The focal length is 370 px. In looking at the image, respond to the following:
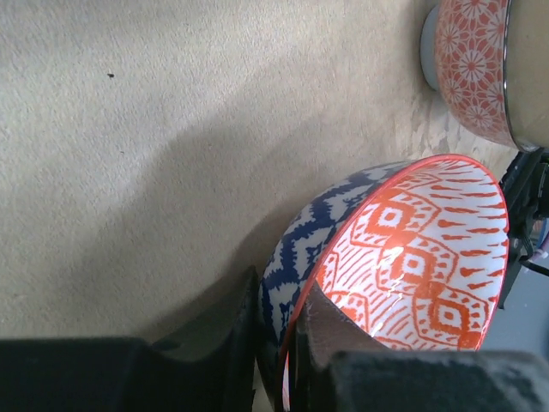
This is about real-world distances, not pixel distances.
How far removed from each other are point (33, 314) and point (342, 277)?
11.6 centimetres

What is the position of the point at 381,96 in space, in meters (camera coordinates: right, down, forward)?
(0.055, -0.056, 0.187)

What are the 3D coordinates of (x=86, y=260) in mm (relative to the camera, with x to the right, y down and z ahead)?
(-55, 16, 111)

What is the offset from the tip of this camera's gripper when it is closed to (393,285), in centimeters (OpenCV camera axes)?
(5.5, 1.2, 2.7)

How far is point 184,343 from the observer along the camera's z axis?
0.245ft

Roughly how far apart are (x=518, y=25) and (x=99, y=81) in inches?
5.98

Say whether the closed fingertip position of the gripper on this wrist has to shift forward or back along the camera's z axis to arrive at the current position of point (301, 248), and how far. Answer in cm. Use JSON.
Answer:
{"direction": "back", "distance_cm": 4.6}

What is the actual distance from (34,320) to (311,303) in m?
0.076

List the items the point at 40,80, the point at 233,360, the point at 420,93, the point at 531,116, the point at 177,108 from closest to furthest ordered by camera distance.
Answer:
the point at 233,360
the point at 40,80
the point at 177,108
the point at 531,116
the point at 420,93

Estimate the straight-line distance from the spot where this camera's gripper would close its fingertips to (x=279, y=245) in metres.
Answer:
0.038

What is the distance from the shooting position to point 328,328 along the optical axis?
8.3 centimetres

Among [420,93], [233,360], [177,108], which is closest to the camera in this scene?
[233,360]

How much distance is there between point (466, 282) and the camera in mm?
162

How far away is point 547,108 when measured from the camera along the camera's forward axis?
0.472 ft

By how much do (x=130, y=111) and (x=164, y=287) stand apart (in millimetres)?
58

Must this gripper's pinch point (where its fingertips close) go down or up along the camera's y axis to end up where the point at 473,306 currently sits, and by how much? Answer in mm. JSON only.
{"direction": "down", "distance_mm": 19}

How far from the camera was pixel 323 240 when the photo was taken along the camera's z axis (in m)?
0.097

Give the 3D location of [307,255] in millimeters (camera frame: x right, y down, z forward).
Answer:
(9, 13, 99)

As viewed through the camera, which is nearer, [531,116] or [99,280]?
[99,280]

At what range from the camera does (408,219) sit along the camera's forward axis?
0.535ft

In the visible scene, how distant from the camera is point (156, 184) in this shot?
120mm

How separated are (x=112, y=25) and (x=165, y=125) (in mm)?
30

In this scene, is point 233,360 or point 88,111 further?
point 88,111

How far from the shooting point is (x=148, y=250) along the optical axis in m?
0.122

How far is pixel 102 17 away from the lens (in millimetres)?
103
